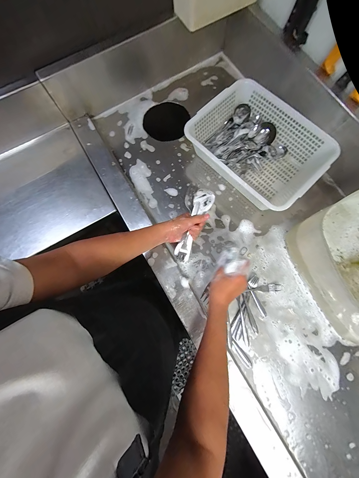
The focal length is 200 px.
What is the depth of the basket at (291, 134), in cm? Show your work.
Edges: (210, 100), (310, 187)
True size ~ 43.0 cm
Size in pixels = sqrt((310 - 210)**2 + (187 - 100)**2) = 133 px
Depth = focal length * true size / size in pixels = 200 * 43.0 / 133 = 64.7 cm
